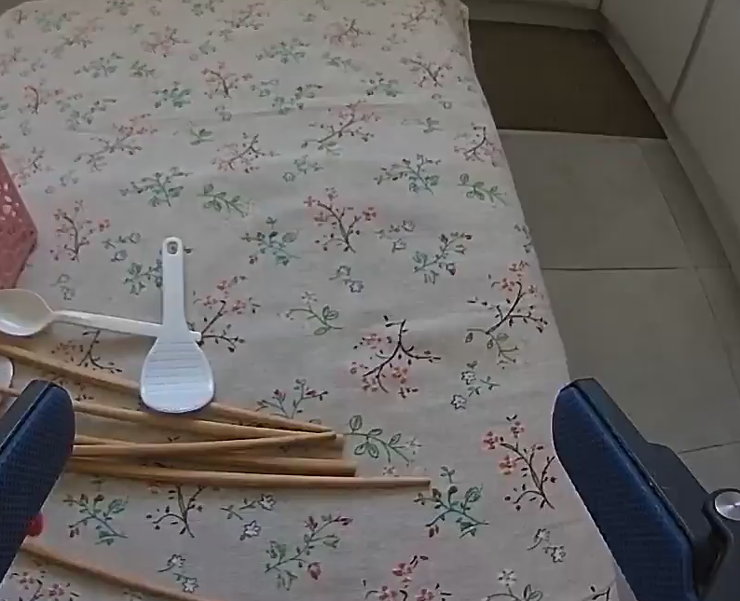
What's the z-distance of the surface at 132,186 from the camera, in centimeters? Digits only. 42.2
What's the z-distance of the surface at 193,568 from the camera, in centimeters? Digits only. 27.8
What's the z-distance of the surface at 101,582 from the camera, in centimeters? Digits only. 26.5
What's the z-distance of the surface at 532,60 from the camera, in centimeters? Digits only. 112.8
What's the z-distance of the surface at 664,187 from the camera, in centimeters? Digits only. 92.7
What's the z-distance of the surface at 36,213 from the camera, in centimeters? Digits only. 40.1
